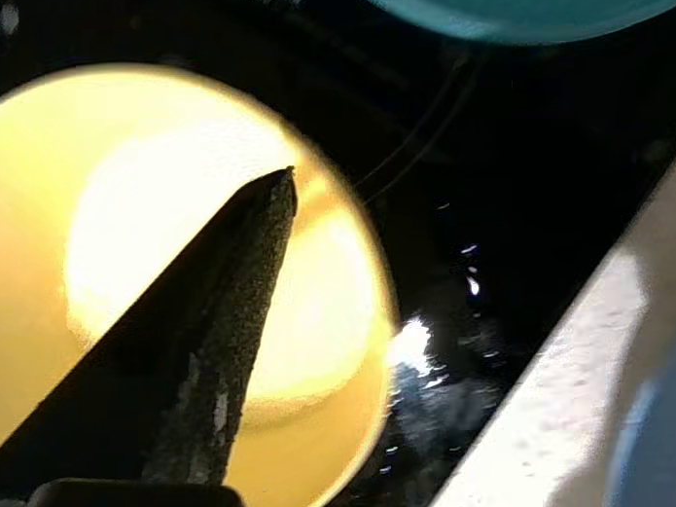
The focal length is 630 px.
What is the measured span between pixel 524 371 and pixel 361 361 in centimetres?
4.9

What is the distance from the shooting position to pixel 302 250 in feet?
0.612

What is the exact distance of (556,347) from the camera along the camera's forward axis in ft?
0.591

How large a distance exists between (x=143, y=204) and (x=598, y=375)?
0.141 m

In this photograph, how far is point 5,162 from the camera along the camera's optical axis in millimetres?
175

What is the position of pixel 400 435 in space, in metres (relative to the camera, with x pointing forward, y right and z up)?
(0.197, 0.020, -0.056)

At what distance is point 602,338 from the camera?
176 millimetres

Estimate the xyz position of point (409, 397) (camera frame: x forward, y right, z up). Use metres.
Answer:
(0.194, 0.022, -0.044)

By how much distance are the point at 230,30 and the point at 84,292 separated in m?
0.087

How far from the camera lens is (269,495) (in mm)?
173

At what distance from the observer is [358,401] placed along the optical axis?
17.4cm

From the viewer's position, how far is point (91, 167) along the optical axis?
0.189m

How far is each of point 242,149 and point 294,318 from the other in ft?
0.167

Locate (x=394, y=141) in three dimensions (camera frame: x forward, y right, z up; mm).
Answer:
(177, 16, 31)

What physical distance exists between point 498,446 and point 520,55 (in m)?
0.115

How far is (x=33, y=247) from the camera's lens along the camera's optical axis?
19.2cm

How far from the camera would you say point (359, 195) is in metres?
0.183

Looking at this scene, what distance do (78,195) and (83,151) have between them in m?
0.015
